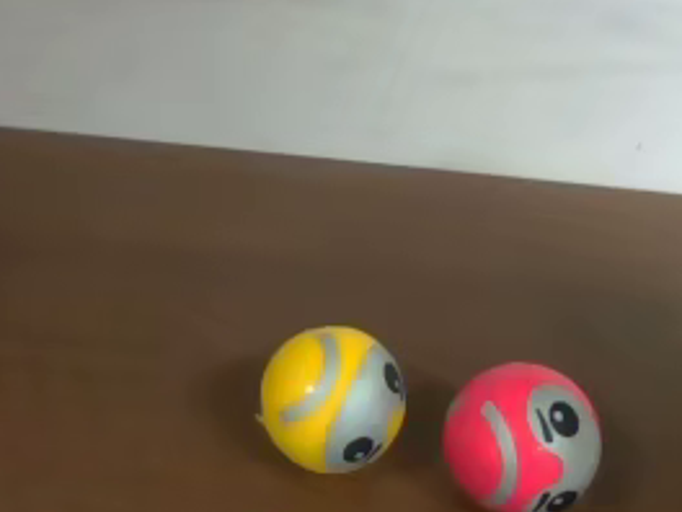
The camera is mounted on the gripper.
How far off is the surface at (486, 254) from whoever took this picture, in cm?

Roughly 52.6 centimeters.

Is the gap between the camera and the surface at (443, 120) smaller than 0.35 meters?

No

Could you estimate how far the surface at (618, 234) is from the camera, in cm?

Estimated at 56.2 centimeters.

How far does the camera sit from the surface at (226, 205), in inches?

It's roughly 22.3 inches from the lens.

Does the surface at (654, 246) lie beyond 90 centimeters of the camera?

No

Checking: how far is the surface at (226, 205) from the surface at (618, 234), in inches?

Somewhere around 10.4 inches.

